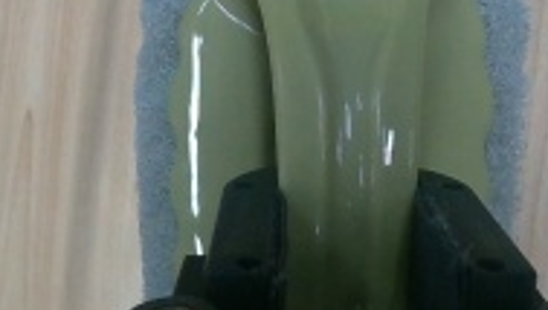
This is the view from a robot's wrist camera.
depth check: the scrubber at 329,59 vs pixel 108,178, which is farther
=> pixel 108,178
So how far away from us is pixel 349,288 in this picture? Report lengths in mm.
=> 95
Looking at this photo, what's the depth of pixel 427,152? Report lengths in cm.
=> 11.4
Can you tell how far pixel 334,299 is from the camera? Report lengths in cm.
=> 9.5
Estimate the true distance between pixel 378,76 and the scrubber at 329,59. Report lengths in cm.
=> 0.8
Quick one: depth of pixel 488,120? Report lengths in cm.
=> 12.1
